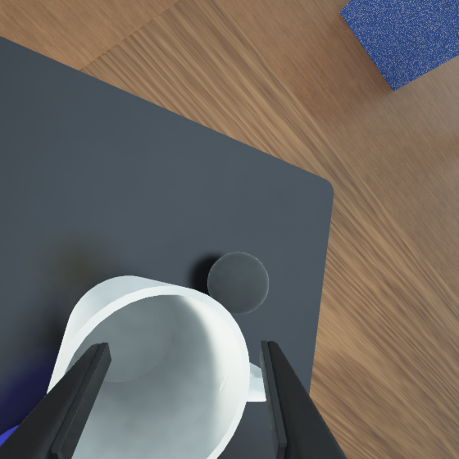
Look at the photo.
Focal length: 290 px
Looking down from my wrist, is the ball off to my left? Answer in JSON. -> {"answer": false}
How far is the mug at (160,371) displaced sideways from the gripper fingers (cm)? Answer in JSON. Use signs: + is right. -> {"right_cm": -2.7}
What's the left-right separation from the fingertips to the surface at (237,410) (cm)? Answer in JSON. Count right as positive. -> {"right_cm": 1.7}
